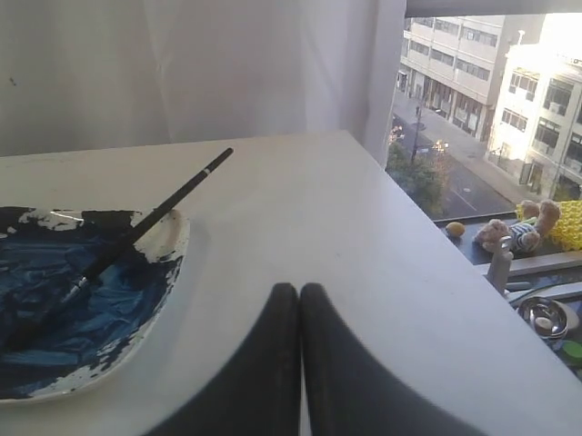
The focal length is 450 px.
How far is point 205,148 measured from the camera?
700 mm

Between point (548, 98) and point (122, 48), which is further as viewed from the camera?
point (548, 98)

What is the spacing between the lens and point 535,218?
1681 mm

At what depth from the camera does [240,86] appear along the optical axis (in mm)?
771

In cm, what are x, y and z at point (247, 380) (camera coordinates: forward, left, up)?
(7.5, 0.7, -3.0)

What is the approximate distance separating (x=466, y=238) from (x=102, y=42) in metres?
1.511

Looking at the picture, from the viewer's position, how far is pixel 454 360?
0.332 meters

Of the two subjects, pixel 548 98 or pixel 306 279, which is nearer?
pixel 306 279

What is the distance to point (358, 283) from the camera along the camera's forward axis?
40.9 cm

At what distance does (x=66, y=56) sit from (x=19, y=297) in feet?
1.474

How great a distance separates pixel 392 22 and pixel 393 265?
0.487 m

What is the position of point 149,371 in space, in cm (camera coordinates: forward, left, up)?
(32.3, 10.1, -12.4)

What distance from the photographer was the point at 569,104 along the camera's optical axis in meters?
2.325

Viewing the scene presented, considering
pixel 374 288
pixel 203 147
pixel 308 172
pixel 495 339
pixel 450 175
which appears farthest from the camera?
pixel 450 175

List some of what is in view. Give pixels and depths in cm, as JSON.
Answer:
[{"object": "metal bowl", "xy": [546, 318], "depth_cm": 125.7}, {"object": "dish", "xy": [174, 250], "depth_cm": 43.9}, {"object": "brush", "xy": [155, 219], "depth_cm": 46.4}, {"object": "small plush toy", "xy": [518, 232], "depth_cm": 163.0}]

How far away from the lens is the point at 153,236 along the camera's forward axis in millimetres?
463

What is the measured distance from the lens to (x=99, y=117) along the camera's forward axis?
0.752 meters

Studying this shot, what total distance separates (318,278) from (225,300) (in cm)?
8.8
